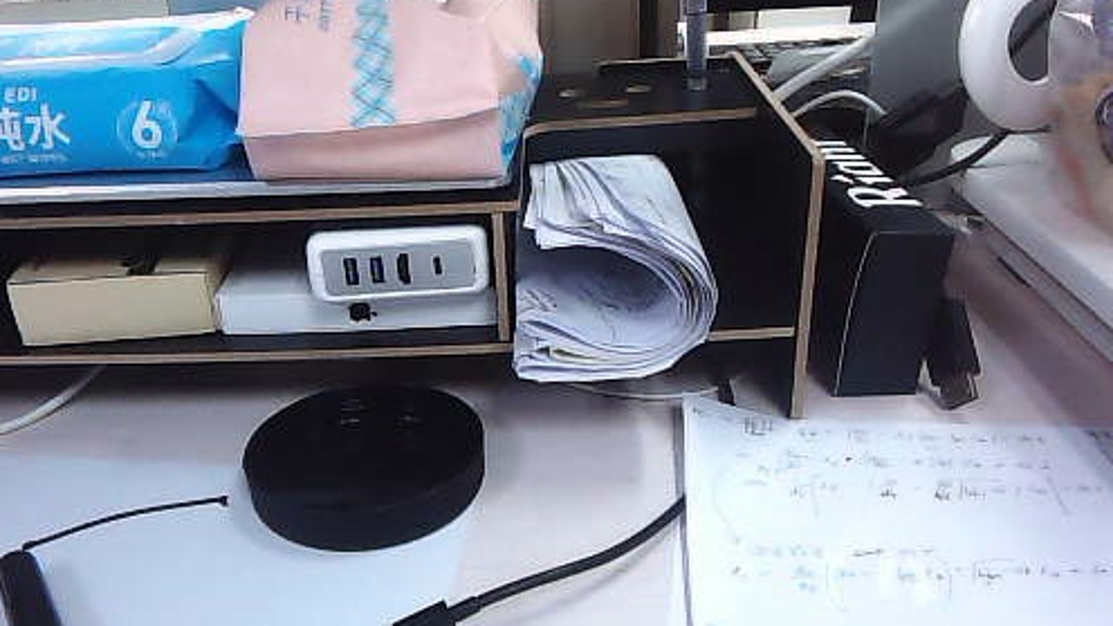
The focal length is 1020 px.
Versus the black round puck at x=360, y=463, is the blue wet-wipe pack at x=23, y=99 further right or further left in the image?
left
To get the dark wooden desk organiser at x=788, y=216 over to the white USB charger at x=400, y=263, would it have to go right or left in the image?
left
Where the blue wet-wipe pack at x=23, y=99 is the reference, is the pink tissue pack at x=396, y=57 right or left of it in the photo?
right
What horizontal direction, left or right, takes the beige box at x=113, y=292 to the white USB charger at x=400, y=263 in this picture?
right
